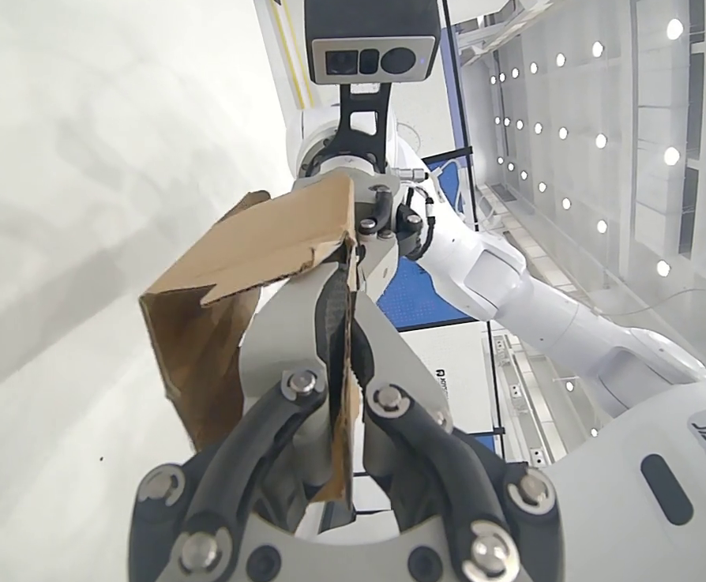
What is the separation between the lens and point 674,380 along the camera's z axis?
47.5cm

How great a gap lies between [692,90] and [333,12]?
536.5 centimetres

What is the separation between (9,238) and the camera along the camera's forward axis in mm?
202

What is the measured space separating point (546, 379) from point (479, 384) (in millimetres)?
2284

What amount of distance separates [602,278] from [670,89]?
2.583 m

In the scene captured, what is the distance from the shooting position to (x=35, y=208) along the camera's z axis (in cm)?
21.9

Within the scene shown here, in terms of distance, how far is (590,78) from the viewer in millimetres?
4956

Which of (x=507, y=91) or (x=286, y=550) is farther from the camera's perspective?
(x=507, y=91)

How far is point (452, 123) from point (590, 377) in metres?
2.660

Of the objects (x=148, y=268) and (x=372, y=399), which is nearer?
(x=372, y=399)

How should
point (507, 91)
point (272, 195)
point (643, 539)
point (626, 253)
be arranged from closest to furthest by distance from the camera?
1. point (643, 539)
2. point (272, 195)
3. point (626, 253)
4. point (507, 91)

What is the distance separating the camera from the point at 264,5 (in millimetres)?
2470

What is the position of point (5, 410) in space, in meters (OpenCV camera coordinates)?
(-0.183, 0.062, 0.185)

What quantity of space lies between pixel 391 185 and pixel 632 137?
5808 millimetres

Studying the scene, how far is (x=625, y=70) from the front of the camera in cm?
439.7

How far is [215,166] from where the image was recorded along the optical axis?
0.434 m

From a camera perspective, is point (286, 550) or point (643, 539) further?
point (643, 539)

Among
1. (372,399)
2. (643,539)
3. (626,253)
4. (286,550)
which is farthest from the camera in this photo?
(626,253)

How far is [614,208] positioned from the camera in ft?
16.676

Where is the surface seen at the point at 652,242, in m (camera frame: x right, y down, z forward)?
(3.773, -0.609, 4.652)

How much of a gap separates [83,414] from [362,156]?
254 millimetres

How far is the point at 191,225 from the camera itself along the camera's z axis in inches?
14.73

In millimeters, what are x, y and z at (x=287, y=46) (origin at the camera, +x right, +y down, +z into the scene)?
(-487, -1802, 2768)
